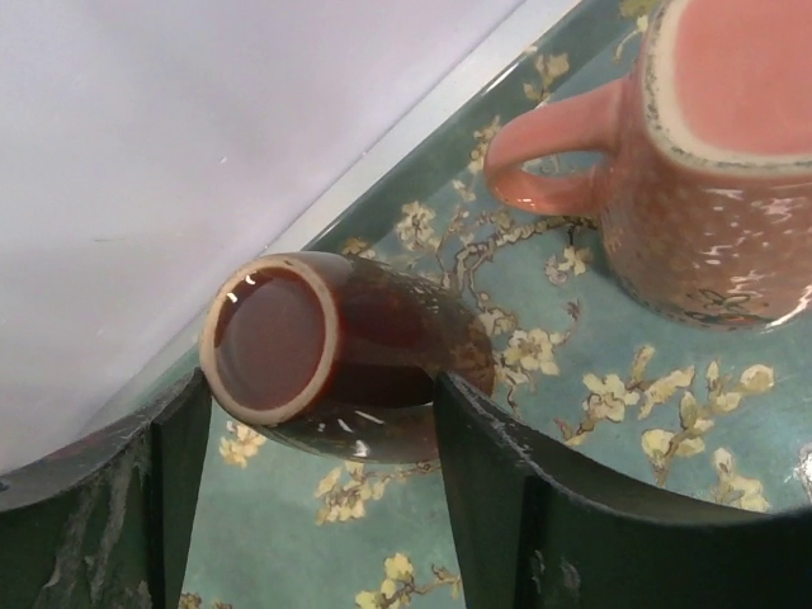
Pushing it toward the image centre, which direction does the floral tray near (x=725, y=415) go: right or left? left
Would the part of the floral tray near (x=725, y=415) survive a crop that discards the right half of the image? no
